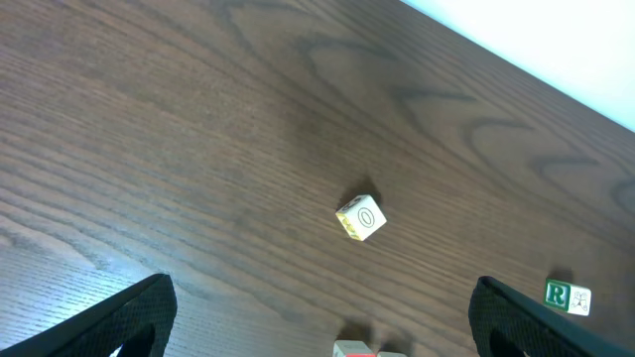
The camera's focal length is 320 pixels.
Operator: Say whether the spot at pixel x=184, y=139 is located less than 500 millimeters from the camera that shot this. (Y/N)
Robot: Y.
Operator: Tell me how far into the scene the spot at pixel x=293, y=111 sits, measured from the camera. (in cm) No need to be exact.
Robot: I'd say 31 centimeters.
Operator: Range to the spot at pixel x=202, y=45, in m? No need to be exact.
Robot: Its depth is about 0.29 meters.
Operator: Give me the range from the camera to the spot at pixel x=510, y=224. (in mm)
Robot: Somewhere near 370 millimeters.
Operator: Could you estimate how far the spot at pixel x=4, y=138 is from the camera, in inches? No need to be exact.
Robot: Looks like 10 inches.
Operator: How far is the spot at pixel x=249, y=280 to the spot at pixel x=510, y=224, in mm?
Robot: ~297 millimeters
